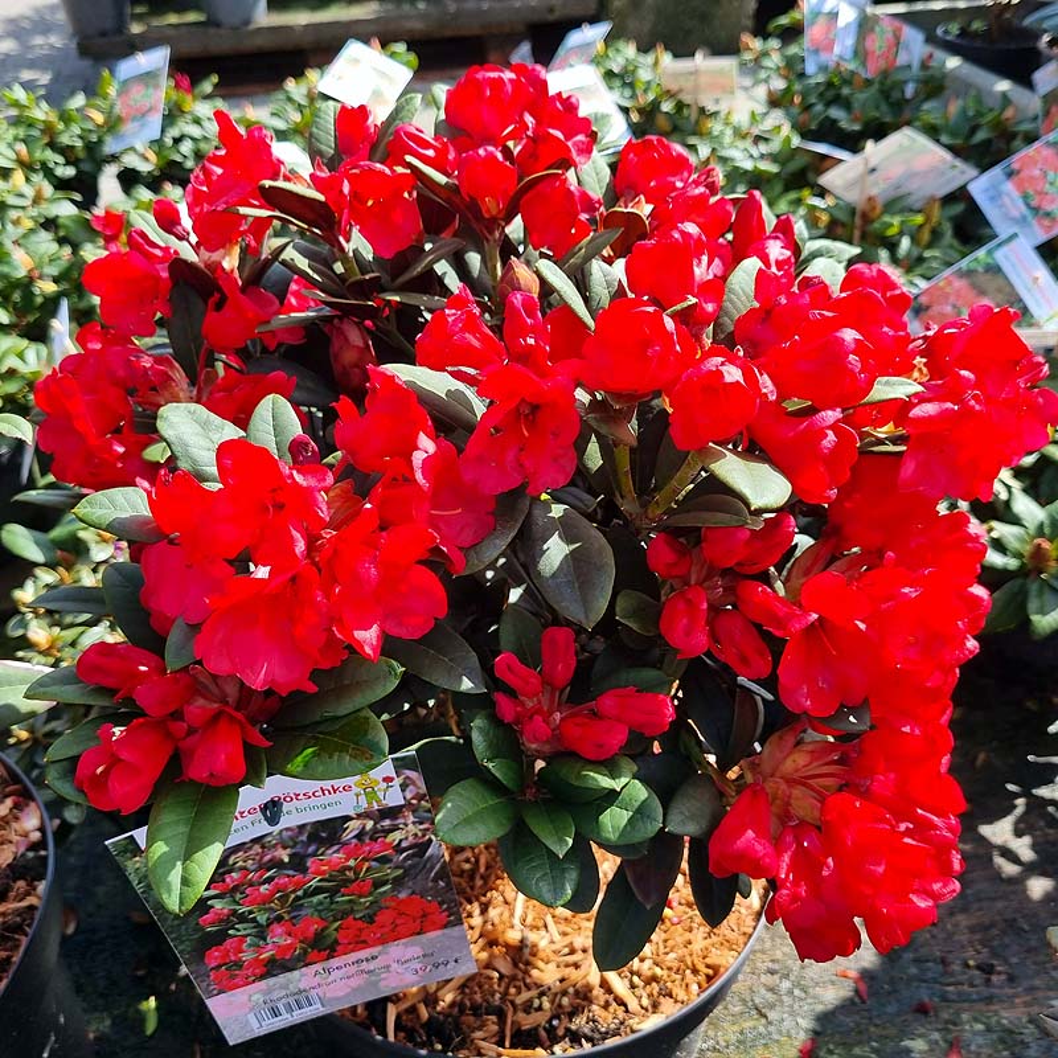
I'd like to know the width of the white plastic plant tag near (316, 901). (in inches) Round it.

5 inches

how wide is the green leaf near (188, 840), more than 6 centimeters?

no

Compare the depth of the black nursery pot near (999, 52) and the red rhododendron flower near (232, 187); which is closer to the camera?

the red rhododendron flower

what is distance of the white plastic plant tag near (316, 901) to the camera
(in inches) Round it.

32 inches

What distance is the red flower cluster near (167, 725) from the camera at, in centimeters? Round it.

70 centimeters

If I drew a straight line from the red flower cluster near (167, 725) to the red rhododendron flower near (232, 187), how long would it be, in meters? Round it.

0.26 meters

